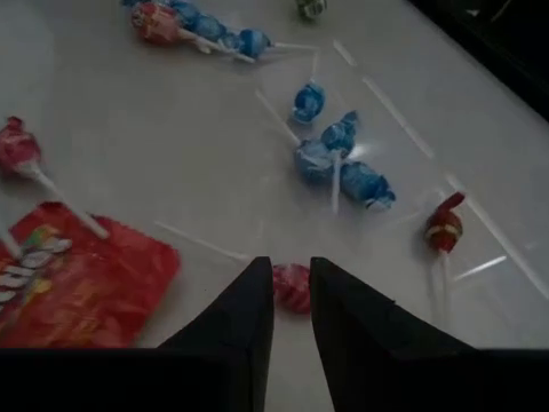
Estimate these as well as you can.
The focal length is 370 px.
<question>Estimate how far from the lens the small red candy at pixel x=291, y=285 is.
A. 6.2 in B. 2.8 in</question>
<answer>A</answer>
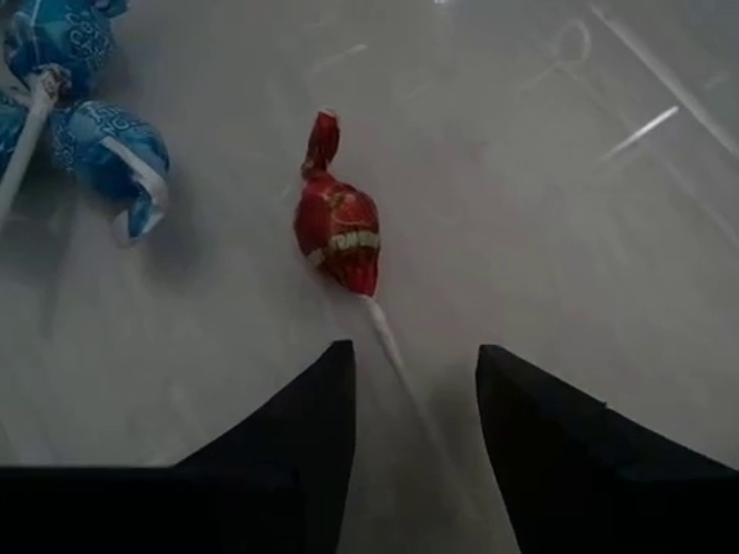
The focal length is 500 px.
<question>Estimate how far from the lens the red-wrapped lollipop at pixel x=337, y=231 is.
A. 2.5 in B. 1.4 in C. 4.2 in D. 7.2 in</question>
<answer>C</answer>
